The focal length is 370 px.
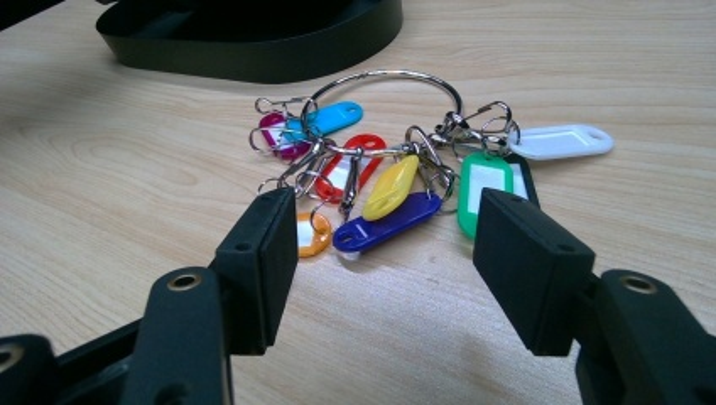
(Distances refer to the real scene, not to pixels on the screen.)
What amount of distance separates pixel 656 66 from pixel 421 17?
0.522 ft

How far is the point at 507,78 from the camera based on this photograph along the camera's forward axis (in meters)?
0.212

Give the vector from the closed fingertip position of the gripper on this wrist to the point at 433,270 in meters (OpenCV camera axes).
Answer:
(0.020, 0.019, 0.026)

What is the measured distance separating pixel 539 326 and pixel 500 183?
87 mm

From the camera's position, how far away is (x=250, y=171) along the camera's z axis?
197mm

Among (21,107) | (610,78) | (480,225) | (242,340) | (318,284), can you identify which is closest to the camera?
(242,340)

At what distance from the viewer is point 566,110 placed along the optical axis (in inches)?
7.29

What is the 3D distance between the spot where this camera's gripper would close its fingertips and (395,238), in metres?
0.040

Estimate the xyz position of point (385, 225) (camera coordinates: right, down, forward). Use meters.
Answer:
(0.011, 0.009, 0.146)

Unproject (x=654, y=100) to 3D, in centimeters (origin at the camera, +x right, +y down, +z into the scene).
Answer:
(14.6, -5.0, 17.9)

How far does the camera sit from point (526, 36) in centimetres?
24.0

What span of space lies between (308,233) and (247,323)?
3.33 inches

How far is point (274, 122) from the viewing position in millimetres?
218

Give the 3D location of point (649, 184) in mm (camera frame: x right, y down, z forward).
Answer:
(118, -7, 147)

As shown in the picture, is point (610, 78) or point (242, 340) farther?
point (610, 78)

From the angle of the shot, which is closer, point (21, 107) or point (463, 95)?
point (463, 95)

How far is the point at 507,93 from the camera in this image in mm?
203

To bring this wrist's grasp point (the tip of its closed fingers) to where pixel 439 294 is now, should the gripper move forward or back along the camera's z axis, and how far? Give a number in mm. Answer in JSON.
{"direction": "forward", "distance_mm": 20}

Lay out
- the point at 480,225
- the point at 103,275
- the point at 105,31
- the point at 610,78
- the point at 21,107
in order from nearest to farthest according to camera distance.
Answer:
the point at 480,225 → the point at 103,275 → the point at 610,78 → the point at 21,107 → the point at 105,31

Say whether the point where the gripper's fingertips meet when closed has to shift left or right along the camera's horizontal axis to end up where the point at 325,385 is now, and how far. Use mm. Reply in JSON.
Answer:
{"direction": "left", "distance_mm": 19}

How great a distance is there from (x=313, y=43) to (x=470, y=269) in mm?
175

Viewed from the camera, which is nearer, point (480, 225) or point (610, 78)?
point (480, 225)

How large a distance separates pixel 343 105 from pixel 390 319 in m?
0.134

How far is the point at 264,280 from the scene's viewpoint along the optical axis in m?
0.072

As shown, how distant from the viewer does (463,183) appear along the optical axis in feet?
0.498

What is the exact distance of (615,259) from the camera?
0.423 ft

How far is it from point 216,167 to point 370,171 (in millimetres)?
89
